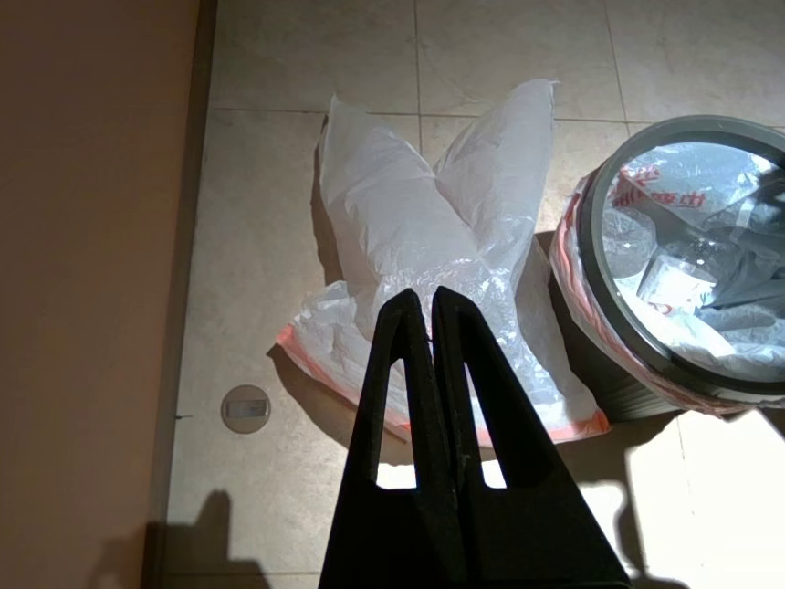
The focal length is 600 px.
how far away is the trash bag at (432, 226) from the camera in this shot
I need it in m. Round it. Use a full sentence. From the viewpoint of this photo, the trash bag at (432, 226) is 0.62 meters away.
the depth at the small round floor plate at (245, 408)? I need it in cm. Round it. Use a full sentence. The camera sees the small round floor plate at (245, 408) at a depth of 76 centimeters.
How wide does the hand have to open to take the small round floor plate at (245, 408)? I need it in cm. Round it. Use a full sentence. The breadth of the small round floor plate at (245, 408) is about 6 centimeters.
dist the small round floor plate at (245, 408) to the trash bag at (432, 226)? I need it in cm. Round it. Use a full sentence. The small round floor plate at (245, 408) and the trash bag at (432, 226) sit about 34 centimeters from each other.
